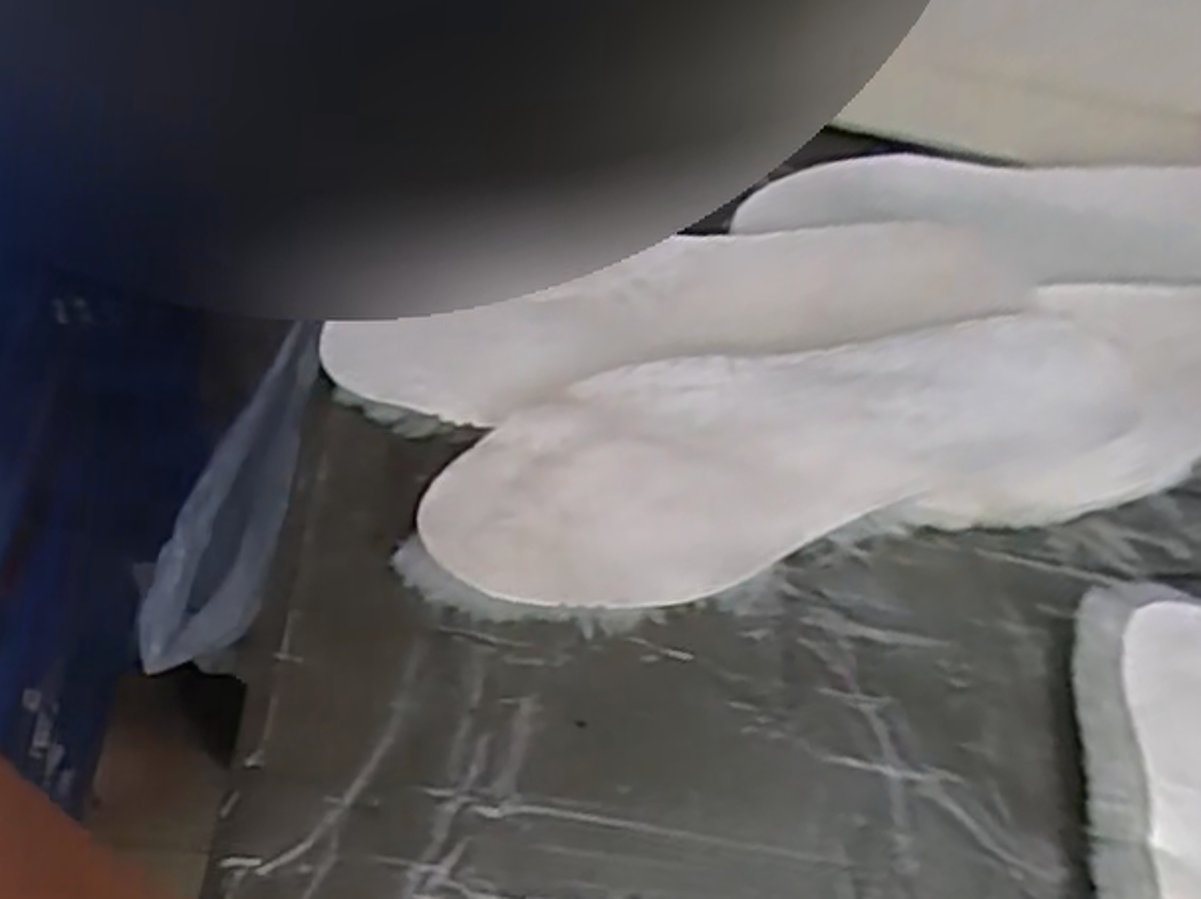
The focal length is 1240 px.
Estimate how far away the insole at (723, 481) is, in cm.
46.4
